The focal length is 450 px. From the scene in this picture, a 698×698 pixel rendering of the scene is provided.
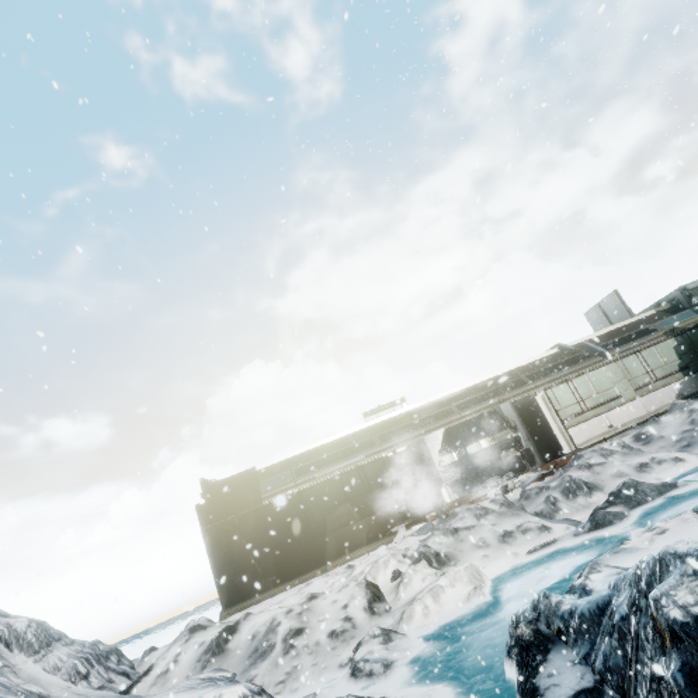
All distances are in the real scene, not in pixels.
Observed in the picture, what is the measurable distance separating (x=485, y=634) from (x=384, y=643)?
6.13 feet

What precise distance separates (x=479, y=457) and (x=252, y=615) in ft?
57.0

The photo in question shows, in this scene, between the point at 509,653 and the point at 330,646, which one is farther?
the point at 330,646

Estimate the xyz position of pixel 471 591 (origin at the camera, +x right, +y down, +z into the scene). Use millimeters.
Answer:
(2491, 4963, 9095)

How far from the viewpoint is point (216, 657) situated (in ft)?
34.4

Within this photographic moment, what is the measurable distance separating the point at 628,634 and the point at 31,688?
11.5m

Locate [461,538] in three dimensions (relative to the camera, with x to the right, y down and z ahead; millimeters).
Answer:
(3021, 5116, 11994)

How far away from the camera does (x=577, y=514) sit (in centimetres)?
1184

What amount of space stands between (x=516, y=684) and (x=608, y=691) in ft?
5.68

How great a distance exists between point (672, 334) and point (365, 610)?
1857 cm

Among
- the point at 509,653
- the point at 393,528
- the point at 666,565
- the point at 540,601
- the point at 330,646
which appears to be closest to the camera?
the point at 666,565

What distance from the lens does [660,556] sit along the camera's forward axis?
13.8ft

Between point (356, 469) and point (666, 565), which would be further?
point (356, 469)

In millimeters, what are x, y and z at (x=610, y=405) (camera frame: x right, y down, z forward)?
(10845, 2390, 18466)

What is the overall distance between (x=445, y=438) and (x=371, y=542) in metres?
10.8

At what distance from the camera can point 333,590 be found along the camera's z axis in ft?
39.7

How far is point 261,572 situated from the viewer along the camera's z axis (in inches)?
615

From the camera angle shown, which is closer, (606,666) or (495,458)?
(606,666)

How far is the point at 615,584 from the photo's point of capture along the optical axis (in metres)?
4.90

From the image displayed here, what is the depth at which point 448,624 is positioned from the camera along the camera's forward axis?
871cm

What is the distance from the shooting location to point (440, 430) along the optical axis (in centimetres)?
1709

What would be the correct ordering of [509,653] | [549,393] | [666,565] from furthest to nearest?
[549,393] > [509,653] > [666,565]

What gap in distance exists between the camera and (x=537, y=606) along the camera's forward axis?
559cm
